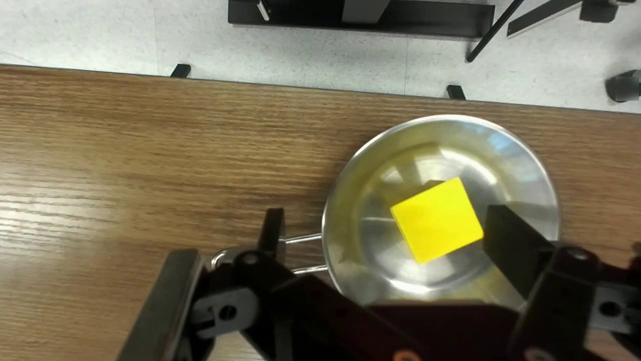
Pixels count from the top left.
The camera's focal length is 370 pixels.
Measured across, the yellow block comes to 1.7 inches.
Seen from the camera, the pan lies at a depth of 8.7 inches.
